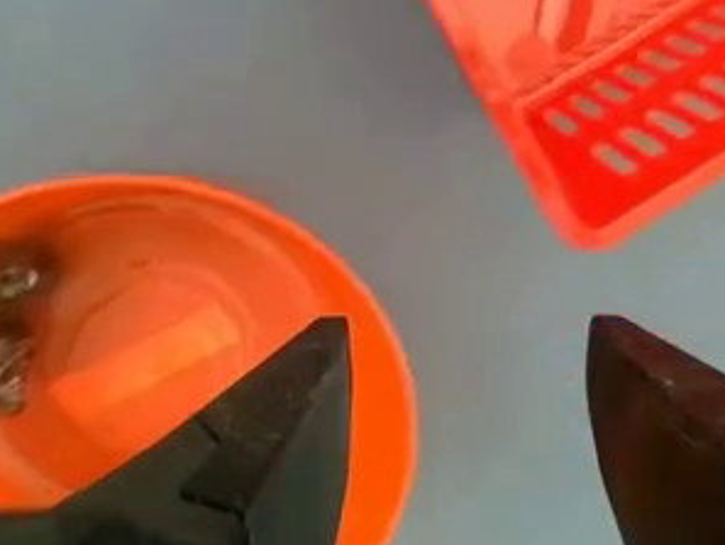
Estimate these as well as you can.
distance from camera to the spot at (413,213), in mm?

202 millimetres

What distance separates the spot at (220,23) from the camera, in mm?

181 millimetres

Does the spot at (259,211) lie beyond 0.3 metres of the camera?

no

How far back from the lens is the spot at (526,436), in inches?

9.0 inches

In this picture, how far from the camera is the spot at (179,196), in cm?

16.8 centimetres

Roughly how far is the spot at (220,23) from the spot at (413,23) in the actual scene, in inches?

1.8 inches

